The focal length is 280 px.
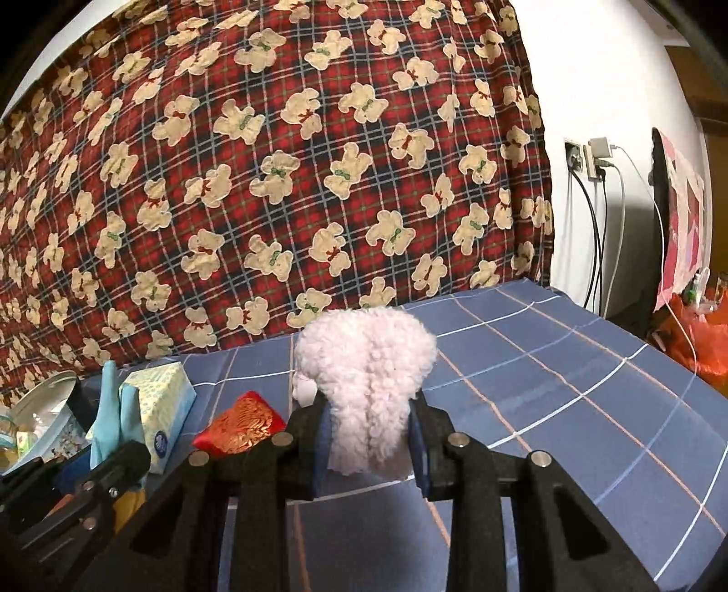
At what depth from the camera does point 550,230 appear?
444 mm

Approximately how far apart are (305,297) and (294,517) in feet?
1.052

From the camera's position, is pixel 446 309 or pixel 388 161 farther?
pixel 446 309

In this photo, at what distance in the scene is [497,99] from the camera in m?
0.357

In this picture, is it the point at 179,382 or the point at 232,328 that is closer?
the point at 179,382

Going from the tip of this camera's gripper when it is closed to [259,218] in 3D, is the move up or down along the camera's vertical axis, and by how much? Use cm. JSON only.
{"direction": "up", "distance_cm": 17.0}

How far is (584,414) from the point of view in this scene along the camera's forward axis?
0.600 feet

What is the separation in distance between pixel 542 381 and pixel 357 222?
0.321 m

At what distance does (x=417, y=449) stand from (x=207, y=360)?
390 millimetres

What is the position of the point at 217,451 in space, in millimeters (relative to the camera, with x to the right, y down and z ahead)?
(-123, 113, 186)

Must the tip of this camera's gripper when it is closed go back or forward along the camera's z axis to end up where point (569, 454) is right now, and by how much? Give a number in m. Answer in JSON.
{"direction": "forward", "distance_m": 0.025}

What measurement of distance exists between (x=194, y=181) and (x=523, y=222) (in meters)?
0.546

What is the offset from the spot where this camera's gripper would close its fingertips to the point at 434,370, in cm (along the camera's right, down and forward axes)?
(7.2, 2.5, 16.3)

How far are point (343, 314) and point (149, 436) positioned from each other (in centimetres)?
22.6

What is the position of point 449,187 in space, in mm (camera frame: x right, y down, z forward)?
(130, -200, 400)

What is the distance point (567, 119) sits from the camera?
1.337 feet

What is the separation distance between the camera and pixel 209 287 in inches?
14.43

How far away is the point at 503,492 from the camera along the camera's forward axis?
0.206 ft

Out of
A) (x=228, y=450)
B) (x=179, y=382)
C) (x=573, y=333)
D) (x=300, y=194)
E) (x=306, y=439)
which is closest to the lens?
(x=306, y=439)

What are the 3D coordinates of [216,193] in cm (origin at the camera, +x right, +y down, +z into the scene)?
(-20.7, -16.4, 31.7)

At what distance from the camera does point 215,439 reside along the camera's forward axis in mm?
193

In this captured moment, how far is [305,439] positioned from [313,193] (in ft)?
1.183

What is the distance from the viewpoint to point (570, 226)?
498 millimetres

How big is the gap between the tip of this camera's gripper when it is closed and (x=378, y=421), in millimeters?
35

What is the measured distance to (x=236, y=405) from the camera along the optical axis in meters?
0.230

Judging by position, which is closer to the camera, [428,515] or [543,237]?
[428,515]

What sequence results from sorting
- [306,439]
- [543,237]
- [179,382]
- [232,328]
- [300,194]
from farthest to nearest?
[543,237], [232,328], [300,194], [179,382], [306,439]
